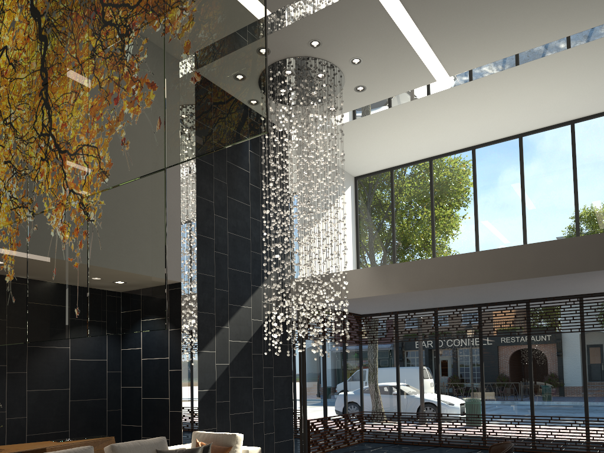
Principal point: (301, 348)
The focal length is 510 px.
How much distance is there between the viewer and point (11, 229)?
2.36 metres

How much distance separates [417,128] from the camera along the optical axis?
926cm

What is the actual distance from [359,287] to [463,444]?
12.6 feet

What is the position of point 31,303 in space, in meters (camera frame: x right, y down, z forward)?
(-1.19, -0.20, 2.24)

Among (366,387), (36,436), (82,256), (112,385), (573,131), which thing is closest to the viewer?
(82,256)

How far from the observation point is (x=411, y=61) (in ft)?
23.8

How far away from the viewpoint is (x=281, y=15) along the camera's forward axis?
6290 mm

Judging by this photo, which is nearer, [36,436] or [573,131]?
[36,436]

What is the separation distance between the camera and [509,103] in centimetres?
847

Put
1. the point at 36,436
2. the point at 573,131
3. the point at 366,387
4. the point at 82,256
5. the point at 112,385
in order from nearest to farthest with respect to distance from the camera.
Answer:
the point at 82,256 → the point at 36,436 → the point at 112,385 → the point at 573,131 → the point at 366,387

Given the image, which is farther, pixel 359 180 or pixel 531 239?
pixel 359 180

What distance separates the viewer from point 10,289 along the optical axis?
235cm

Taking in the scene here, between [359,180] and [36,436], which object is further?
[359,180]

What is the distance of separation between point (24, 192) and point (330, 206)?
5443 mm

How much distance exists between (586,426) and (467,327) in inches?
107

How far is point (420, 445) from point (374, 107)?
6401 millimetres

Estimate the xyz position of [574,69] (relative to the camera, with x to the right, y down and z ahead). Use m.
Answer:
(4.04, -4.14, 7.55)

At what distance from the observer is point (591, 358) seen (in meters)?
8.81

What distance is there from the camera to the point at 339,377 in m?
10.5

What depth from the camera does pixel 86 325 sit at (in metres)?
2.01

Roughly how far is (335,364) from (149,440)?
5549mm

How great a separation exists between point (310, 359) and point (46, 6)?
25.1ft

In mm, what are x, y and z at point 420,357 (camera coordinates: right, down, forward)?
(2457, 187, 10512)
